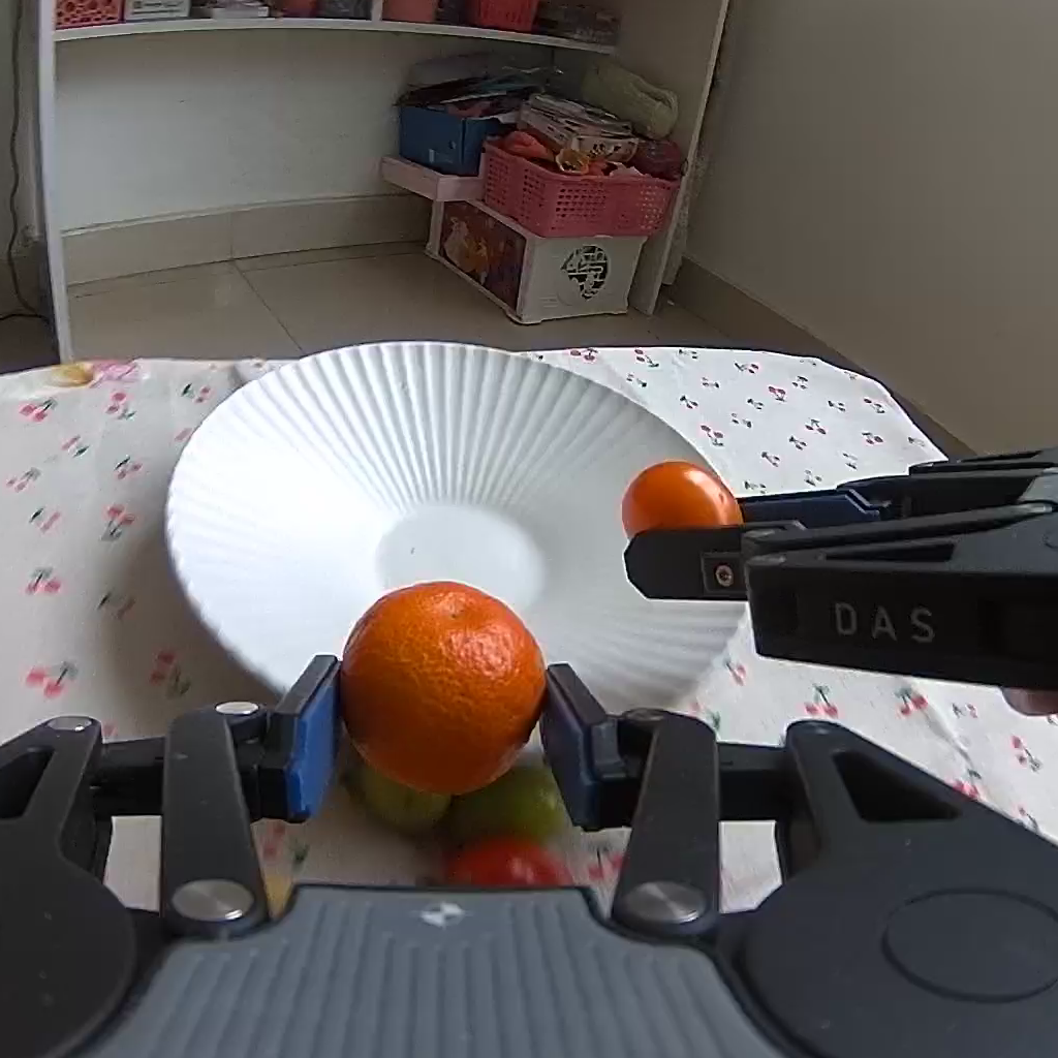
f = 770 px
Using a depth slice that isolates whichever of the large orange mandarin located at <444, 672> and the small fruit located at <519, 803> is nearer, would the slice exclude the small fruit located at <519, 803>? yes
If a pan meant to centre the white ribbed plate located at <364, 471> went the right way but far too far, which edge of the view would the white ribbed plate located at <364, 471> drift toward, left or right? right
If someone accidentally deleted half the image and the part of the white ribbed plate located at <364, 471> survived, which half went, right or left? right
